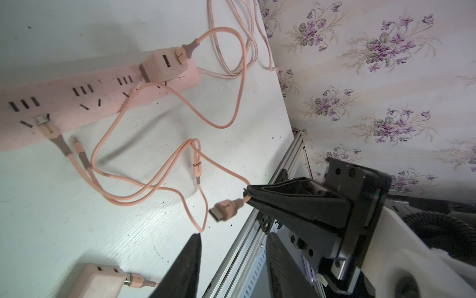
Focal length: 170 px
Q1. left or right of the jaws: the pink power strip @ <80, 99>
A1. left

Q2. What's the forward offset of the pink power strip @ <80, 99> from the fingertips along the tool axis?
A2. about 107 mm

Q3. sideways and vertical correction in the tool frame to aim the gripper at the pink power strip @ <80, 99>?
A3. left by 155 mm / up by 52 mm

